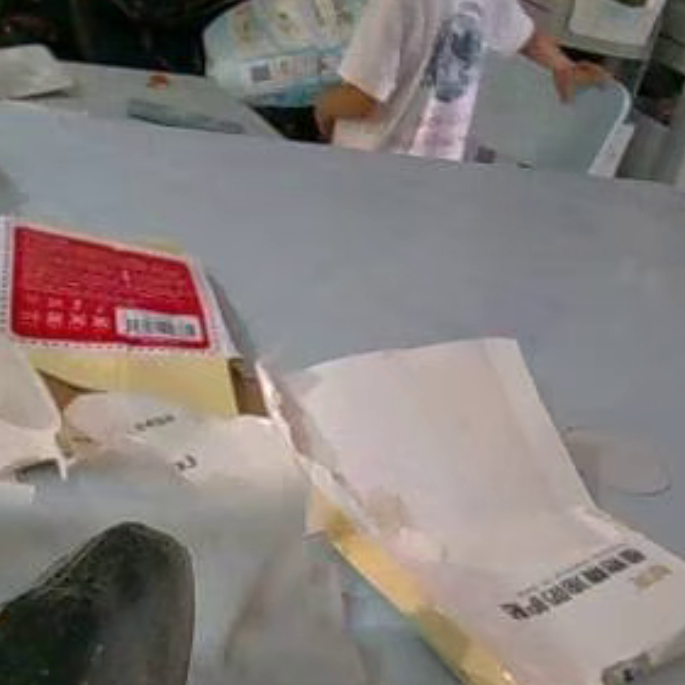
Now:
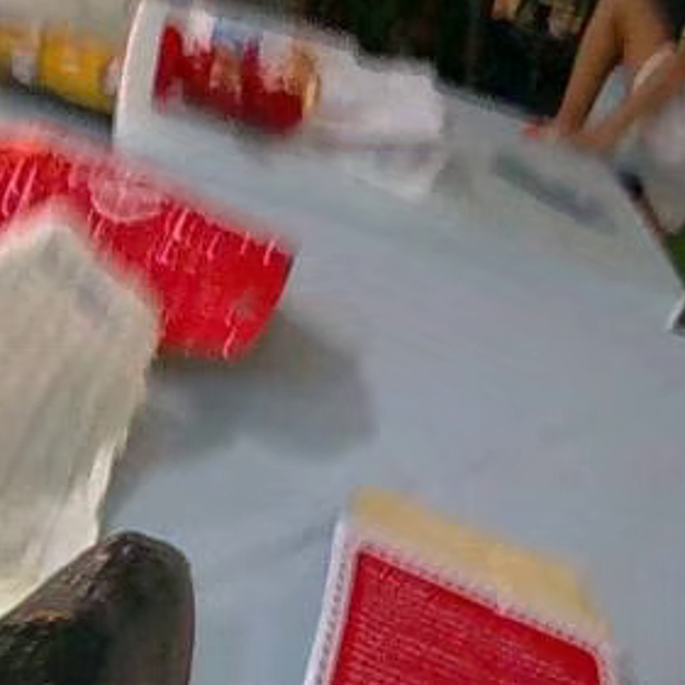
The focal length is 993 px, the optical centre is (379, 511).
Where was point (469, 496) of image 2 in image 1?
[96, 219]
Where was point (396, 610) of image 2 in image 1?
[47, 248]
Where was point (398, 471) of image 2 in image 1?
[44, 213]
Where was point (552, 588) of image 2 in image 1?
[156, 245]
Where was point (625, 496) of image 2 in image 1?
[211, 212]
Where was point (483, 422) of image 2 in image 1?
[101, 188]
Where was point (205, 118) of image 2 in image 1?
out of view
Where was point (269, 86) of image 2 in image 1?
out of view
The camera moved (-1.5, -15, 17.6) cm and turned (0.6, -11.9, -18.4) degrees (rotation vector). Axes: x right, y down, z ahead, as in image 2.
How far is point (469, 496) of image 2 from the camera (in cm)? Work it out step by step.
Same point in image 1: (96, 219)
Lens distortion: small
Corrected for the turn = (96, 219) rotated by (-0.6, 11.9, 18.4) degrees = (407, 198)
Shift in y = 198 − 496 = -298 px
Pixels from centre = 198 − 511 = -313 px
Depth = (focal length × move down − pixels from centre × move ahead) / shift = (993 × (-15) − (-313) × 17.6) / (-298) = (-14895 − (-5508.8)) / (-298) = -9386.2 / (-298) = 31.5 cm
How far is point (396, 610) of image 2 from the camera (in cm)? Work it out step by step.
Same point in image 1: (47, 248)
Lens distortion: small
Corrected for the turn = (47, 248) rotated by (-0.6, 11.9, 18.4) degrees = (354, 213)
Shift in y = 213 − 610 = -397 px
Pixels from centre = 213 − 511 = -298 px
Depth = (focal length × move down − pixels from centre × move ahead) / shift = (993 × (-15) − (-298) × 17.6) / (-397) = (-14895 − (-5244.8)) / (-397) = -9650.2 / (-397) = 24.3 cm
